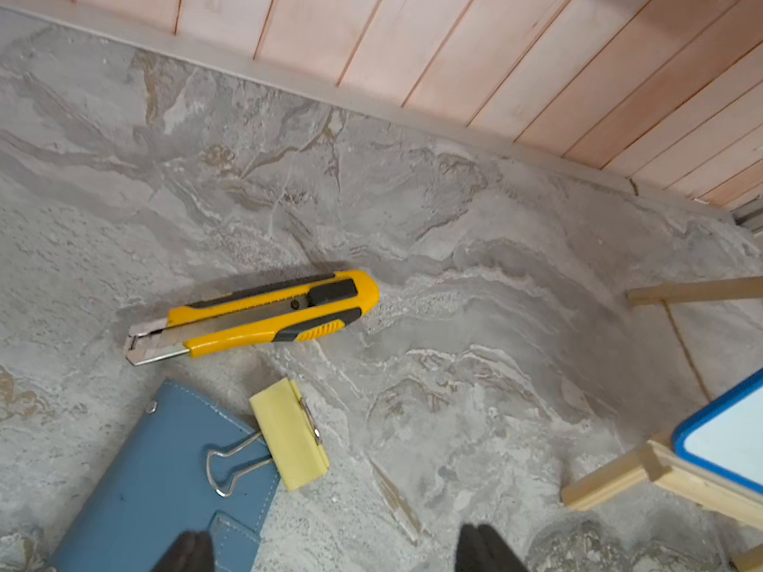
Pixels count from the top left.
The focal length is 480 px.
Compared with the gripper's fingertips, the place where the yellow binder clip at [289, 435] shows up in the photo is higher.
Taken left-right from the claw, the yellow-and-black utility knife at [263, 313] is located 42 mm to the left.
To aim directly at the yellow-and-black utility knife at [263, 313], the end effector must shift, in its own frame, down.
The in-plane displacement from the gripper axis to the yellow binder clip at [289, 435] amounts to 24 mm to the left and 94 mm down.
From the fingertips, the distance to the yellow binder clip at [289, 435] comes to 157 mm.
